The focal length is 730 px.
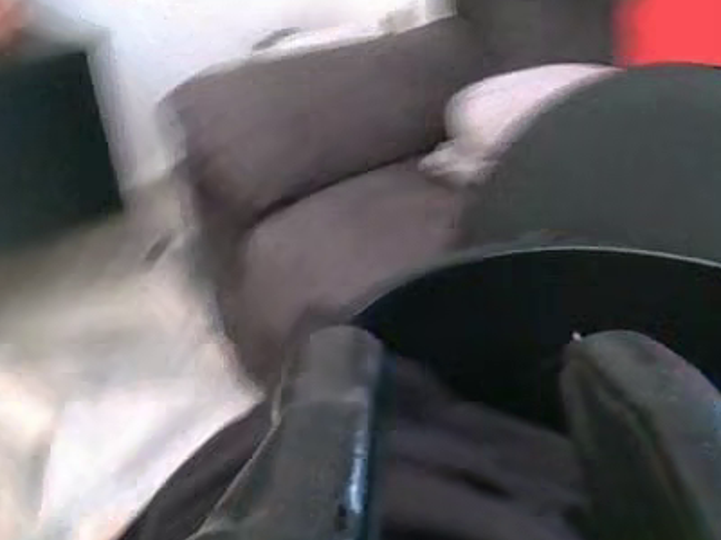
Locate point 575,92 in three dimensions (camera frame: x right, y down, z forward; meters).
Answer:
(0.147, -0.120, 0.496)

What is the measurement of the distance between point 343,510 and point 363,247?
2.560ft

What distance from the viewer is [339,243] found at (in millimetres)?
860

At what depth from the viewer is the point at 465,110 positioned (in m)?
0.897

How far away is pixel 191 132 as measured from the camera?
37.65 inches

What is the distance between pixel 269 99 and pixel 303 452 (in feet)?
2.944

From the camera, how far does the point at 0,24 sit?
1191 mm

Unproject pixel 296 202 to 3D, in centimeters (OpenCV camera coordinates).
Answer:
(-8.0, -8.4, 93.2)

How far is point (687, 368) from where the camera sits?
8.2cm

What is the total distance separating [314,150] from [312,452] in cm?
87.8

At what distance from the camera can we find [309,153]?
0.925m

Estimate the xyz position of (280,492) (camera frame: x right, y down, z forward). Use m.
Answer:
(-0.007, 0.020, 0.064)

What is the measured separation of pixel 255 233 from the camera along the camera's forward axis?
3.118ft

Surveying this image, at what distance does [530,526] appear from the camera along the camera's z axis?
215 millimetres

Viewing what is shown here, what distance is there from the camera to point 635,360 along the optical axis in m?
0.085

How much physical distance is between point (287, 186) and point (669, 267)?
60.4 cm
